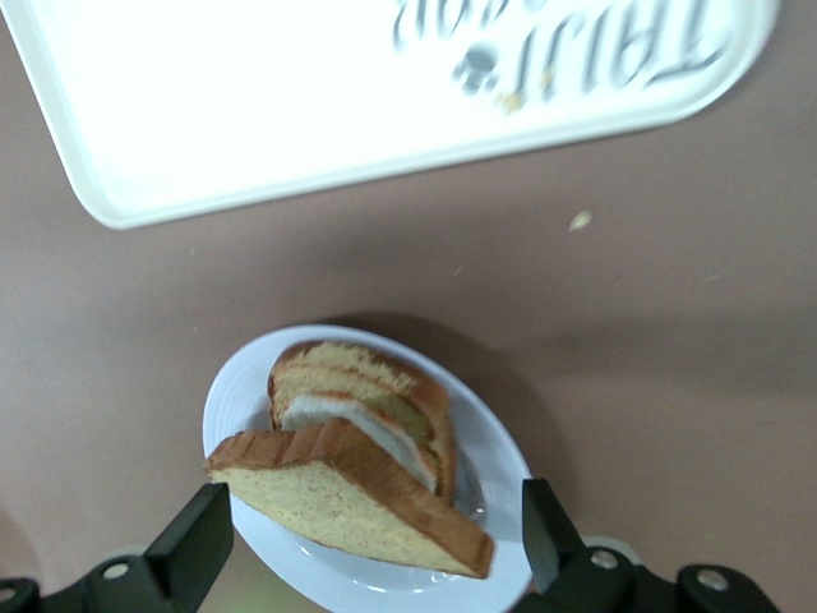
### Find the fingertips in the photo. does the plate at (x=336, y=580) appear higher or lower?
lower

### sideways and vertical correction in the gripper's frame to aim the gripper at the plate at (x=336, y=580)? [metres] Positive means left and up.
[0.038, -0.138]

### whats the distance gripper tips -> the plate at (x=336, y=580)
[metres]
0.204

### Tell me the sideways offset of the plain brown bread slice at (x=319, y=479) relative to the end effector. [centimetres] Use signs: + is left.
2.6

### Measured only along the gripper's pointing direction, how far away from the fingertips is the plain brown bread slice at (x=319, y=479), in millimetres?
35

